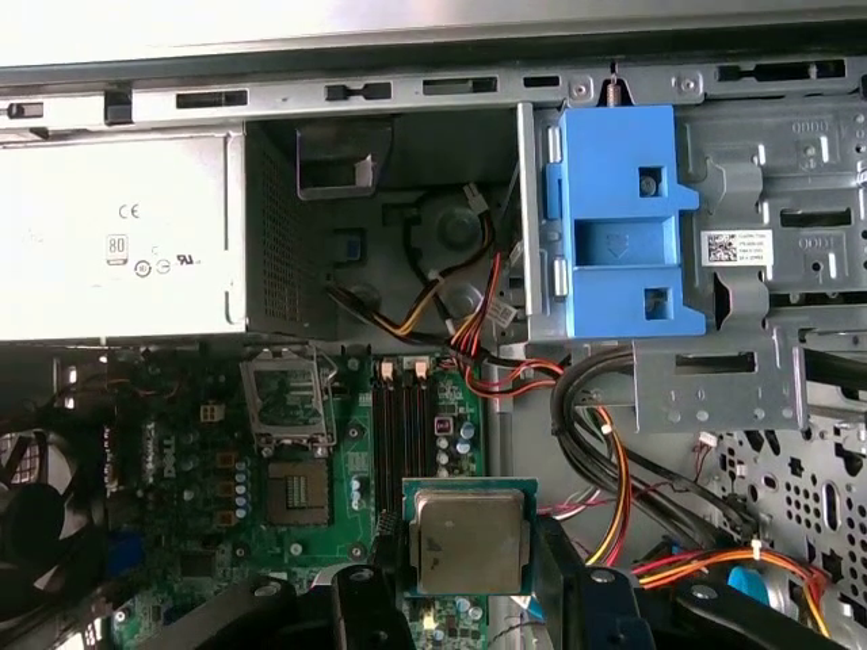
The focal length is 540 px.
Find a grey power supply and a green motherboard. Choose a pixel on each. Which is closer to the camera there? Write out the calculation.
Grey power supply: at (123, 230), depth: about 20.7 cm
Green motherboard: at (191, 448), depth: about 34.4 cm
Comparison: 20.7 < 34.4
Closer to the camera: grey power supply
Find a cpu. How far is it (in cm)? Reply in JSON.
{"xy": [468, 540], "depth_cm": 15.0}
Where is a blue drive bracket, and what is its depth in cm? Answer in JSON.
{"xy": [617, 224], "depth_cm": 19.3}
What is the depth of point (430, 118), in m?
0.208
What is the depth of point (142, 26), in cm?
19.3
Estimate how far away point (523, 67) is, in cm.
19.3
